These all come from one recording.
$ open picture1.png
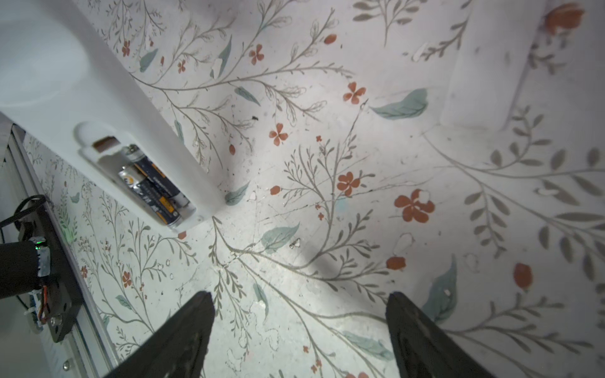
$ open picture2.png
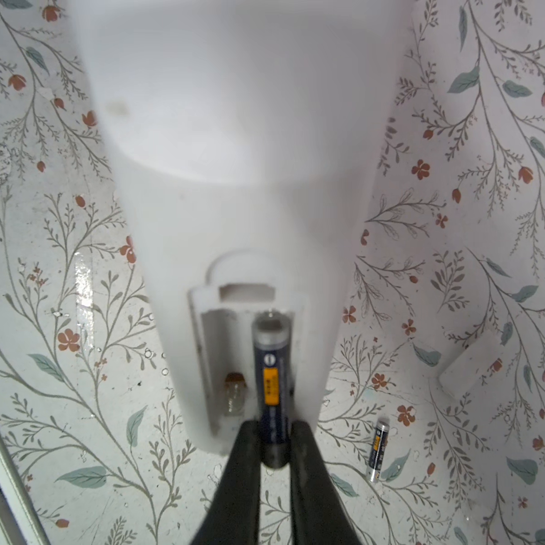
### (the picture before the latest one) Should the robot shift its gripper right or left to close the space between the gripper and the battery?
left

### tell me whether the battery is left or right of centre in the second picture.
right

